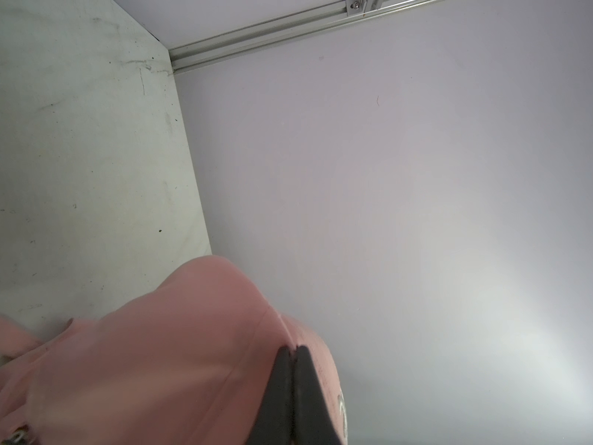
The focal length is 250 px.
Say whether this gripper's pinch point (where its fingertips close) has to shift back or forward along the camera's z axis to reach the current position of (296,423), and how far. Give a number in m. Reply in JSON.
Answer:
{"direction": "back", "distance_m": 0.033}

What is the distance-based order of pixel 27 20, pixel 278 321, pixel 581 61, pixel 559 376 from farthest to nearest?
pixel 559 376 > pixel 581 61 > pixel 27 20 > pixel 278 321

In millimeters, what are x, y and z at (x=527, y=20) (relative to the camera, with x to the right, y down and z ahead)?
(435, -355, 462)

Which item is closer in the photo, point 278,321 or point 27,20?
point 278,321

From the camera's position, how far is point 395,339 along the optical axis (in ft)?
1.909

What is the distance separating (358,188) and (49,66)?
48.1 cm

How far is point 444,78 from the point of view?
489 millimetres

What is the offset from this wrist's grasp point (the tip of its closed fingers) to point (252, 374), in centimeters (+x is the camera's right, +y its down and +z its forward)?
(-1.7, 0.6, 0.2)

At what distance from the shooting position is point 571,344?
54.8 centimetres

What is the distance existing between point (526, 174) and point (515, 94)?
15.1 centimetres

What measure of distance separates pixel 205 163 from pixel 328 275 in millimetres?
365

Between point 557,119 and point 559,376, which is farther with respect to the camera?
point 559,376

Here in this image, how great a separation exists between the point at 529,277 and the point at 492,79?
391mm

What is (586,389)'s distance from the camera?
1.840 feet

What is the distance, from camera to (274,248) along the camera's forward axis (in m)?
0.576

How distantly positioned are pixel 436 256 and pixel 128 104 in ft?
2.004

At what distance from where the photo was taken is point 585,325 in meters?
0.541

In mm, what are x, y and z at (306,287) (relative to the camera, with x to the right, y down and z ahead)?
(23, 142, 584)

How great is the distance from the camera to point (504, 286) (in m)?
0.542

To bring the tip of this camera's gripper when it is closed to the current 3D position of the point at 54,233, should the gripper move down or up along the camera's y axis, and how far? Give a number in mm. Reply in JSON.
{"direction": "up", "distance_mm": 41}

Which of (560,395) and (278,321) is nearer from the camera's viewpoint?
(278,321)

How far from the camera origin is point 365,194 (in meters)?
0.538

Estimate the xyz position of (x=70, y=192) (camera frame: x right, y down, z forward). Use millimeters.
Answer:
(-214, -27, 235)

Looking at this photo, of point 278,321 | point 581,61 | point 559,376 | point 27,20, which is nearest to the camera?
point 278,321

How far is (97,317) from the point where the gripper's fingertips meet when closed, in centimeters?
24.6

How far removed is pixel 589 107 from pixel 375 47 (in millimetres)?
425

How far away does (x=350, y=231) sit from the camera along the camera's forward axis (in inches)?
21.81
